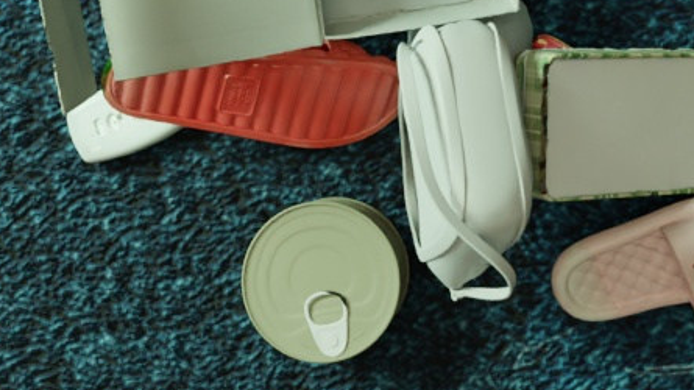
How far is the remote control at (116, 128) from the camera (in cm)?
121.5
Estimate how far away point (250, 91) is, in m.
1.138
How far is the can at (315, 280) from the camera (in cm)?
117.2
